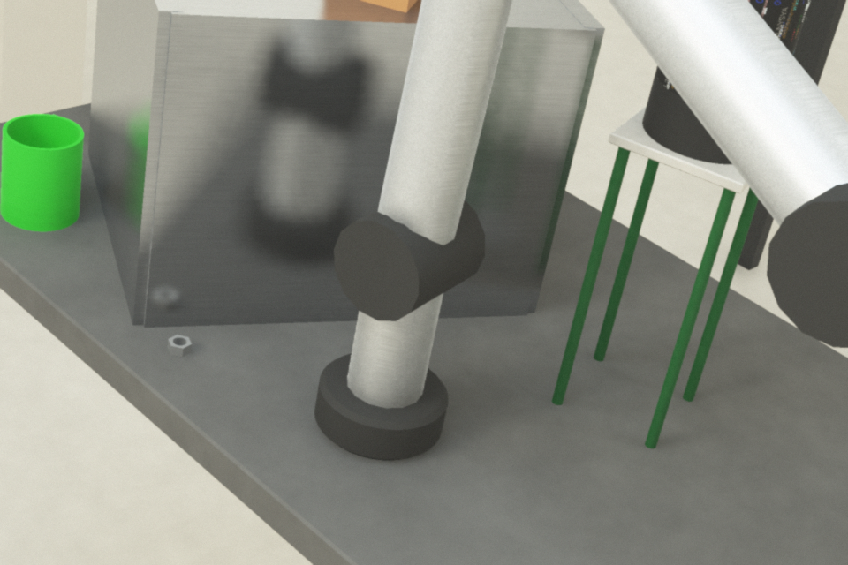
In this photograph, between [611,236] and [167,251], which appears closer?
[167,251]

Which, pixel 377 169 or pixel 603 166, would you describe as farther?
pixel 603 166

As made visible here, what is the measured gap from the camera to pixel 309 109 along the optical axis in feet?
3.689

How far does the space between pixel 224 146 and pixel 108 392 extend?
1376mm

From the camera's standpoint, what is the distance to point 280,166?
114.4 centimetres

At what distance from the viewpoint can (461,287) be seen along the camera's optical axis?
1.259 m

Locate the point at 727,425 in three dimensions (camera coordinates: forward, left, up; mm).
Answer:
(1208, -241, -114)

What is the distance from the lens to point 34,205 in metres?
1.266

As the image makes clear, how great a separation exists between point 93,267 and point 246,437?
0.246 metres

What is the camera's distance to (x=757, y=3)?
3.258 feet

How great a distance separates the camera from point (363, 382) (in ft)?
3.567

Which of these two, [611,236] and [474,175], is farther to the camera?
[611,236]

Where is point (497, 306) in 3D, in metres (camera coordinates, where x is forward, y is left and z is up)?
(1.282, -0.062, -0.021)

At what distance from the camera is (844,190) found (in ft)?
2.313

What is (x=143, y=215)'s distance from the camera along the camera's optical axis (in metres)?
1.135

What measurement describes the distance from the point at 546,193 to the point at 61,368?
55.72 inches

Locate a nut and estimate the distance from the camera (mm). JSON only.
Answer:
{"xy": [179, 345], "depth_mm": 1159}

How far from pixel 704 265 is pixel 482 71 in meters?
0.236
